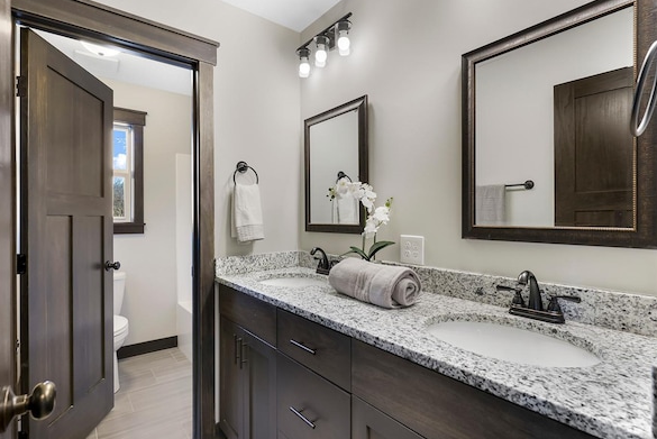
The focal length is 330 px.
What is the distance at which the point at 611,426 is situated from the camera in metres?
0.50

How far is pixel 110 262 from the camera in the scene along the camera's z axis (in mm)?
2079

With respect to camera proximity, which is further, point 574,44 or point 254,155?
point 254,155

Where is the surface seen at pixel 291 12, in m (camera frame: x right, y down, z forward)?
(-0.22, -1.24, 1.99)

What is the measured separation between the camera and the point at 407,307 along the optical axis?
1175 millimetres

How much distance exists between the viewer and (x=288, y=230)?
2.15 metres

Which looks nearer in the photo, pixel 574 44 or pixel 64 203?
pixel 574 44

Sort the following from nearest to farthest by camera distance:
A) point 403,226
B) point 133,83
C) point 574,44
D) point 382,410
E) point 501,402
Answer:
point 501,402
point 382,410
point 574,44
point 403,226
point 133,83

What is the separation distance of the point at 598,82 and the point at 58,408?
2575mm

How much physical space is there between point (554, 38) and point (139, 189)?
296 centimetres

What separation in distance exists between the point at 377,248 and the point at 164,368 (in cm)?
216

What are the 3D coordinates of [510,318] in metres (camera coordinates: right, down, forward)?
(0.57, 0.31, 1.03)

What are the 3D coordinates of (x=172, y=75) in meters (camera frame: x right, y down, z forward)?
(-1.25, -1.15, 2.66)

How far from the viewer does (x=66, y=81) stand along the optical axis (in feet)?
5.51

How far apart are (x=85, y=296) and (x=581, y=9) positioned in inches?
97.7

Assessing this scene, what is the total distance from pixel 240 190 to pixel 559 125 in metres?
1.47

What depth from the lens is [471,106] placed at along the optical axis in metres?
1.28

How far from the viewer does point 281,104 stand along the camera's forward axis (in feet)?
6.94

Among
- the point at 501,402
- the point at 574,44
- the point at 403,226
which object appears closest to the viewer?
the point at 501,402

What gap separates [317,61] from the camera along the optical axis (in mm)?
1888

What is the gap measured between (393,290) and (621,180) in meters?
0.74

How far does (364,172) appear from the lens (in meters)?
1.72

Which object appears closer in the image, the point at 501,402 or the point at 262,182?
the point at 501,402
